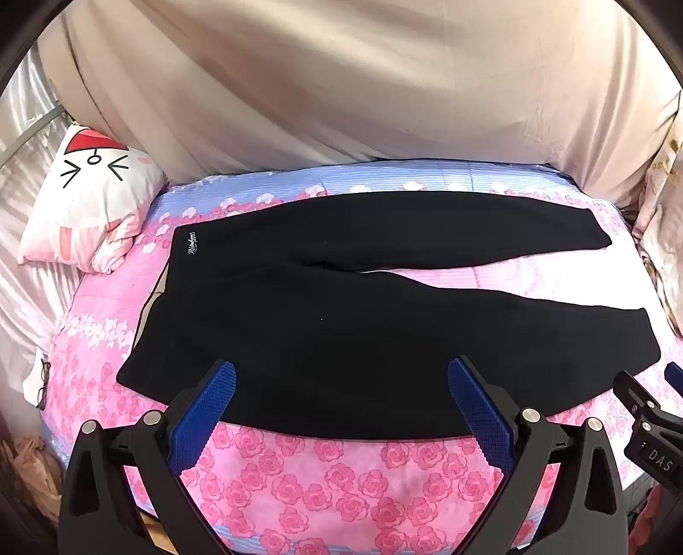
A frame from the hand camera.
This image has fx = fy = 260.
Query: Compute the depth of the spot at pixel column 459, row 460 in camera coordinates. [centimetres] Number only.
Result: 22.1
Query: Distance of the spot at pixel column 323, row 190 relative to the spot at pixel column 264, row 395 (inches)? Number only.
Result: 16.0
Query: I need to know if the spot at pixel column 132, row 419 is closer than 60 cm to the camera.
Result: yes
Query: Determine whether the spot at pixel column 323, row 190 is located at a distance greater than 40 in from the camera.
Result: no
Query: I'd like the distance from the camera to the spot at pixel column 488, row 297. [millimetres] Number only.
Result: 323
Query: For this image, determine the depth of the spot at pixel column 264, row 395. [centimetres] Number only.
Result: 28.4
